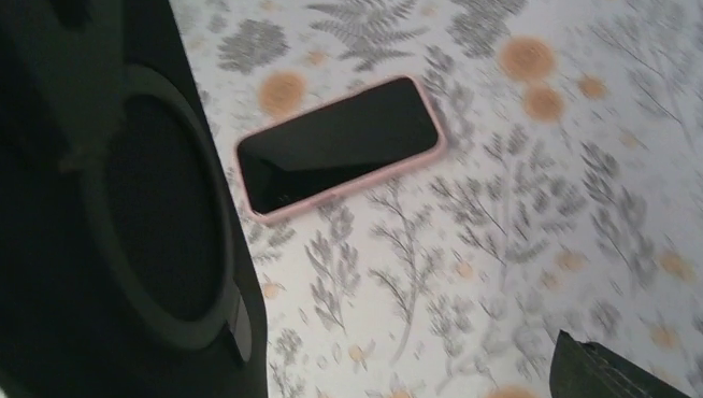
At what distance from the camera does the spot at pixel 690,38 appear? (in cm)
The spot at pixel 690,38 sits about 33.2 centimetres away.
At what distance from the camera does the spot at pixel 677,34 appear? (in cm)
The spot at pixel 677,34 sits about 33.5 centimetres away.
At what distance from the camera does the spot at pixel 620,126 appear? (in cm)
The spot at pixel 620,126 sits about 31.7 centimetres away.
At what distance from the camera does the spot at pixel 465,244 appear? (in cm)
The spot at pixel 465,244 sits about 30.8 centimetres away.
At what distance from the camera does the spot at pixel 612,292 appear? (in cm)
The spot at pixel 612,292 sits about 27.9 centimetres away.
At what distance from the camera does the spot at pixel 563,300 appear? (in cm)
The spot at pixel 563,300 sits about 28.3 centimetres away.
